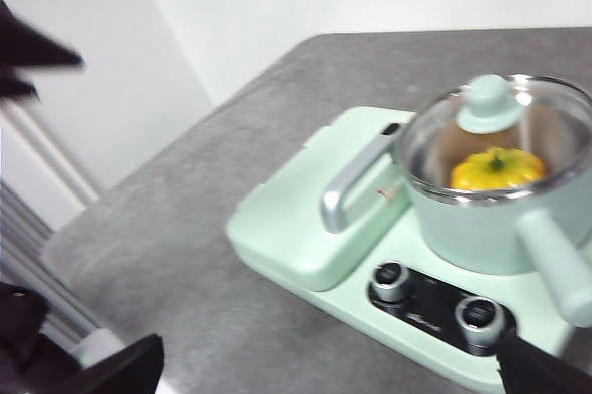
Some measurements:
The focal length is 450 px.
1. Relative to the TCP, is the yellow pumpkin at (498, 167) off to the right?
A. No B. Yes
B. Yes
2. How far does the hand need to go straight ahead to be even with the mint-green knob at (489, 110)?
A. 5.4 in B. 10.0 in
B. 10.0 in
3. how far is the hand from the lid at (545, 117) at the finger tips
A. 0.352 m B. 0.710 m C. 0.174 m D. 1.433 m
A. 0.352 m
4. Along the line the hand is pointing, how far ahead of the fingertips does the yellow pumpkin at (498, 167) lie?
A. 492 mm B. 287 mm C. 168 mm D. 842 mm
B. 287 mm
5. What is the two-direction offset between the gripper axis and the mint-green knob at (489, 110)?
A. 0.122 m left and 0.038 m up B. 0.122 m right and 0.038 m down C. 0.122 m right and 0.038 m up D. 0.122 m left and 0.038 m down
C. 0.122 m right and 0.038 m up
